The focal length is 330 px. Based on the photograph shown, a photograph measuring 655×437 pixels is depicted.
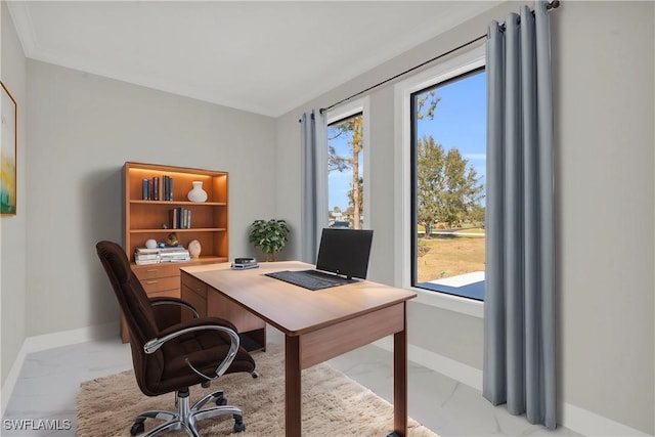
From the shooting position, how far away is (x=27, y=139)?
9.49 ft

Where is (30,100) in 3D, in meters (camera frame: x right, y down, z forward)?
(-2.63, -1.04, 2.91)

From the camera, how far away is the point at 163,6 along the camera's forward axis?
2.31 m

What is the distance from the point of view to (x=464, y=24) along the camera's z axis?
7.84ft

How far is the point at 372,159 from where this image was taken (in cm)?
313

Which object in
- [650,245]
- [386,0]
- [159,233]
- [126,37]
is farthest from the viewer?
[159,233]

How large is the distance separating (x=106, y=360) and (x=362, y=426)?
223 cm

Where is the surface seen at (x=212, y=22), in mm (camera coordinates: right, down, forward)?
(-872, -1489, 2492)

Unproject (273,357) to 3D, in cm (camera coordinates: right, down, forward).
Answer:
(-46, 118, 280)

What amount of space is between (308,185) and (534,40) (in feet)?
7.87

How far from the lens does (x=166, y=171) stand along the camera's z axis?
3.61 metres

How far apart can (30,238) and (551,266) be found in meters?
4.04

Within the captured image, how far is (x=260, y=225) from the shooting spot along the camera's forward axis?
13.5 ft

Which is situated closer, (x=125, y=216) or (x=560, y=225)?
(x=560, y=225)

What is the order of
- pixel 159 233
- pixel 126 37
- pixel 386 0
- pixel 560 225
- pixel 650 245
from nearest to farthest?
pixel 650 245
pixel 560 225
pixel 386 0
pixel 126 37
pixel 159 233

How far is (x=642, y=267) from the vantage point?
1641 millimetres

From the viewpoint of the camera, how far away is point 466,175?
8.65 ft

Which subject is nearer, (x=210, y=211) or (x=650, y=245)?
(x=650, y=245)

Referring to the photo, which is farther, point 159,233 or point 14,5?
point 159,233

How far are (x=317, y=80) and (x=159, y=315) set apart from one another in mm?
2747

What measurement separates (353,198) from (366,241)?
65.1 inches

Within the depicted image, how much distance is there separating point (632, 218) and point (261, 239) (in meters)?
3.35

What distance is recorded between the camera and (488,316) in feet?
6.98
